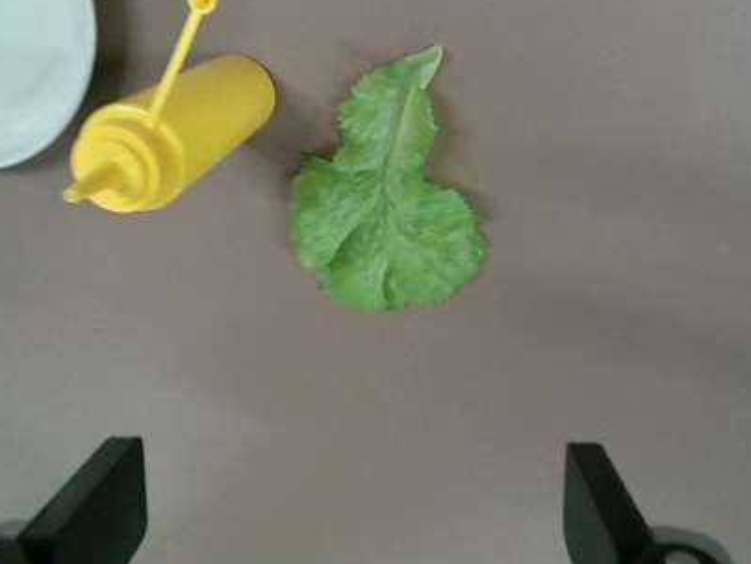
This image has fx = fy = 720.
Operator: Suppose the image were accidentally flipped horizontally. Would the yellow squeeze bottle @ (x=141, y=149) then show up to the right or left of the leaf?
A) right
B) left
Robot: A)
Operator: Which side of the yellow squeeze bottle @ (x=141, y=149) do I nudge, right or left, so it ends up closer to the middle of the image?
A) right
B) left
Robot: B)
